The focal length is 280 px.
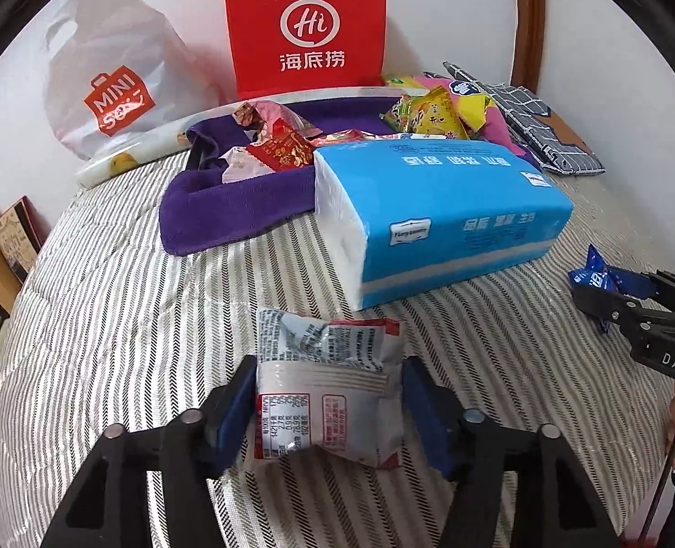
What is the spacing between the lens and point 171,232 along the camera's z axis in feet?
0.539

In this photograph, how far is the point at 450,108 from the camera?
19.5 centimetres

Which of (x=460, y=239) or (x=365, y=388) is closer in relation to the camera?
(x=365, y=388)

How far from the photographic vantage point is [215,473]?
5.7 cm

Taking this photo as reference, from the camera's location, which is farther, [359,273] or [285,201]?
[285,201]

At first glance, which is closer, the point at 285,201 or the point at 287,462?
the point at 287,462

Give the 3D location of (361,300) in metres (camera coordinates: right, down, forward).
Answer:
(0.012, 0.013, 0.136)

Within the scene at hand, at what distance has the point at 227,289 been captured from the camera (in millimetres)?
155

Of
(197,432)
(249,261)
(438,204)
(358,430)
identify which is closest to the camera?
(197,432)

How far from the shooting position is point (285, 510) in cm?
7.9

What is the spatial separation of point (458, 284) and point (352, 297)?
67 millimetres

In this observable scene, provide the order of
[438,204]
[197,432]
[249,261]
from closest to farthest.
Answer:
[197,432]
[438,204]
[249,261]

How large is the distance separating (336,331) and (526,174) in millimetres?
150

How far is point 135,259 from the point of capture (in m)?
0.175

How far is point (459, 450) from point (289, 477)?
0.067m

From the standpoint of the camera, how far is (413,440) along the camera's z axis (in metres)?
0.099

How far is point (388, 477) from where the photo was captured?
0.089m

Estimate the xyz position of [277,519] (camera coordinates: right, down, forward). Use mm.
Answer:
(-23, 95, 76)

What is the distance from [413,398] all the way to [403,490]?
0.134 feet

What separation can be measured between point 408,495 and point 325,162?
160 mm

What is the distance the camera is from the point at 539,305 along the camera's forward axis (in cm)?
14.4

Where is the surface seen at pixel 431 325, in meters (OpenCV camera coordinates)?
(0.048, 0.025, 0.135)

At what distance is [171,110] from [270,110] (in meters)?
0.168
